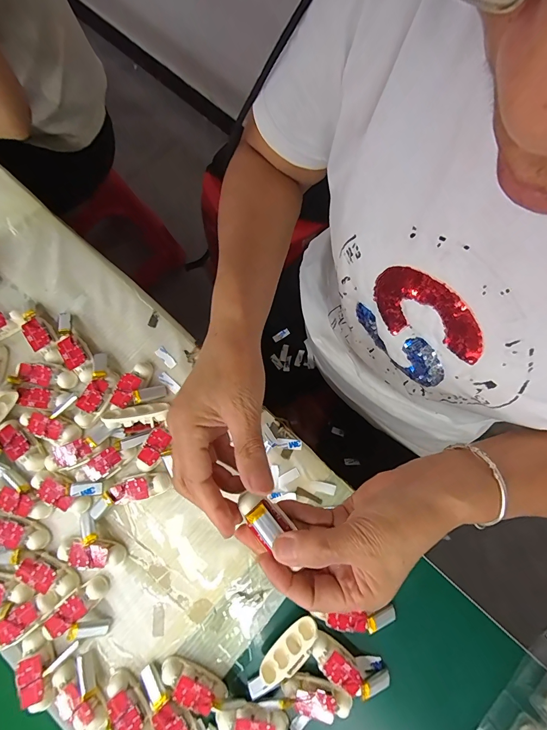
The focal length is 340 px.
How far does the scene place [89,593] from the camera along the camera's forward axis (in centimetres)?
32.6

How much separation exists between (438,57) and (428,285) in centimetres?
12.4

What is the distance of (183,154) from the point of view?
128.6 cm

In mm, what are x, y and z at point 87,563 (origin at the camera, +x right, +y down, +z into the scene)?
(-178, 189, 325)

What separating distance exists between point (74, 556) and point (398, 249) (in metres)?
0.396

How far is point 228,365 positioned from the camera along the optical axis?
0.240m

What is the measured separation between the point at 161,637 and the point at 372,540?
25.6 cm

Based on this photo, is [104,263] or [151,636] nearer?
[151,636]

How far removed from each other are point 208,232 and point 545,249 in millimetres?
982

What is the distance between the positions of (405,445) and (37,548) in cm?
47.1

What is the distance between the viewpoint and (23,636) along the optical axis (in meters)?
0.314

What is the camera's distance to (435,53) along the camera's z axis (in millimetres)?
175

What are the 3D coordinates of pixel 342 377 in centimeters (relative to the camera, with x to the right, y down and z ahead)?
(9.3, 1.7, 45.6)

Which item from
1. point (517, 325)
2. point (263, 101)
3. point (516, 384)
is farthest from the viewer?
point (263, 101)

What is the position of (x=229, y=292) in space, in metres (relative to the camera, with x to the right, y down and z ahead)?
(-0.035, -0.056, 0.266)

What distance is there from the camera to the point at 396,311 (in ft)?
0.897

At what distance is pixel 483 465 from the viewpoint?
0.846ft

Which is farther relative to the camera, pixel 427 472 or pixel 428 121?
pixel 427 472

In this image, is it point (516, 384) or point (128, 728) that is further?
point (128, 728)

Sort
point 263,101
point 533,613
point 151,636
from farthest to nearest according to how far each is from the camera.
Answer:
1. point 533,613
2. point 151,636
3. point 263,101

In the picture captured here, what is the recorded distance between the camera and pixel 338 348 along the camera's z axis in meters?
0.433

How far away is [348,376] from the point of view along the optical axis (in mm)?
447

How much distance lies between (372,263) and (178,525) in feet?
1.029
